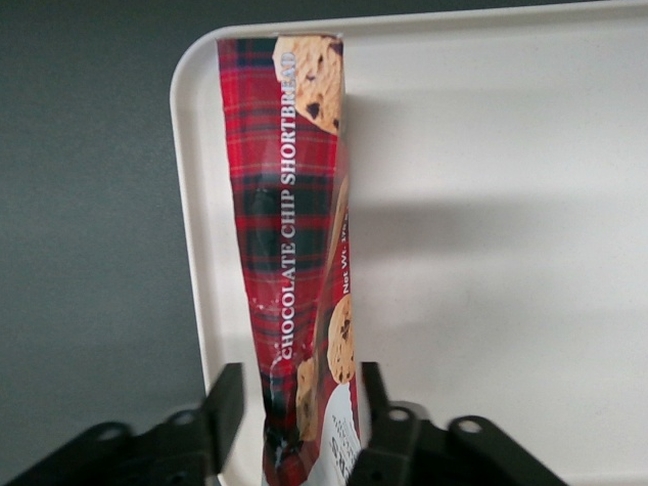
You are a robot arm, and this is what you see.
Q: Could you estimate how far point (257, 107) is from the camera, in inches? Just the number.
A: 3.7
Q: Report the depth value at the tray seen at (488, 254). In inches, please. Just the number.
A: 7.5
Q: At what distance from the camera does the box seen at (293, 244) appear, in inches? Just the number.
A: 4.0
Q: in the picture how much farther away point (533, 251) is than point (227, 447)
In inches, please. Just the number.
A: 2.3
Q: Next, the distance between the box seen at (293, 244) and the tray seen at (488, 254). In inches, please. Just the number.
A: 5.0
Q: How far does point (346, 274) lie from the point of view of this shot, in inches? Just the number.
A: 5.3
